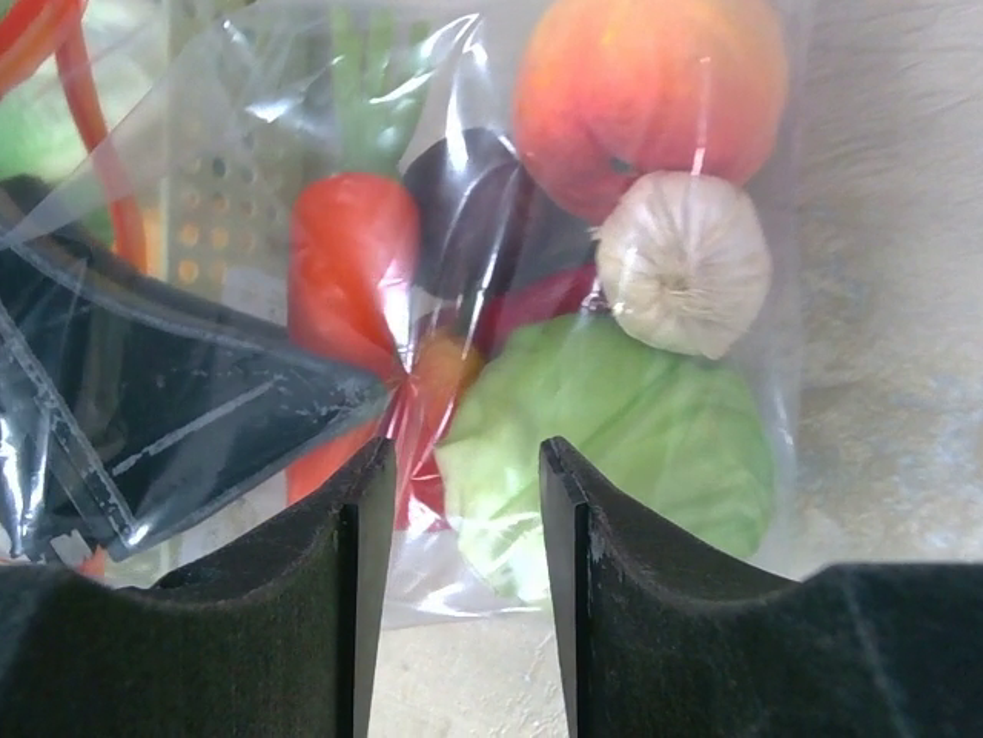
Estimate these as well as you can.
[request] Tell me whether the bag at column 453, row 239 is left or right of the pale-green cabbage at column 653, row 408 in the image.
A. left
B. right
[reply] A.
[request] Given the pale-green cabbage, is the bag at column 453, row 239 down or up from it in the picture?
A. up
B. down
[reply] A.
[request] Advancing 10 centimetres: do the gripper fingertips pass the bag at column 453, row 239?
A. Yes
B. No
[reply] A.
